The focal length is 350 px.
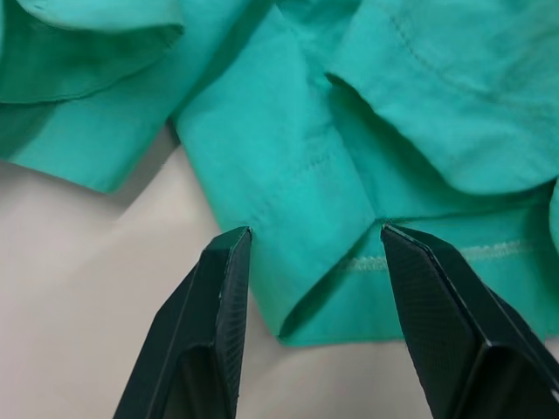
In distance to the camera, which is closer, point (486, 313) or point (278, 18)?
point (486, 313)

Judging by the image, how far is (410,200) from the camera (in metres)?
0.107

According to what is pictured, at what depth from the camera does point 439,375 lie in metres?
0.068

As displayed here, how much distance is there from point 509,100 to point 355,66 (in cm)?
4.8

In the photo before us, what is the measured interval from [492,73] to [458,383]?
87 millimetres

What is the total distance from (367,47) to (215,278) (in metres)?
0.078

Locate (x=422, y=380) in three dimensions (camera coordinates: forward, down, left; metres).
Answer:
(0.076, 0.038, -0.032)

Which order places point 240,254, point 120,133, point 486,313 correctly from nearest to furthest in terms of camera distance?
point 486,313 < point 240,254 < point 120,133

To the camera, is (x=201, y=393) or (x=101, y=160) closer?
(x=201, y=393)

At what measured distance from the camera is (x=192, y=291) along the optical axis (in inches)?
2.67

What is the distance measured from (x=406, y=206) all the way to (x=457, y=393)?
58 mm

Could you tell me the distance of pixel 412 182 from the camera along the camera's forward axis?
10.6 centimetres

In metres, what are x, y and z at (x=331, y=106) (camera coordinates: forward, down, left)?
(0.109, -0.032, -0.016)

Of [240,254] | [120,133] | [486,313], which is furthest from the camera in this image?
[120,133]

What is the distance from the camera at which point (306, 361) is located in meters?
0.113

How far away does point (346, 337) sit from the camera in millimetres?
108

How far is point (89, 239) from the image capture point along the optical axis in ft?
0.400

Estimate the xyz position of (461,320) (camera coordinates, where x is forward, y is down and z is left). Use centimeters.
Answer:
(6.1, 2.0, -3.2)

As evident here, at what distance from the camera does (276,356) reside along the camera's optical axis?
114 millimetres

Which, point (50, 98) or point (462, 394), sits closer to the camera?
point (462, 394)

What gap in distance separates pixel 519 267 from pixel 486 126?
0.045 metres

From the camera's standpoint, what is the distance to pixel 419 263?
7.5cm

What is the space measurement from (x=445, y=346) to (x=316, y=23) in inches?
4.02
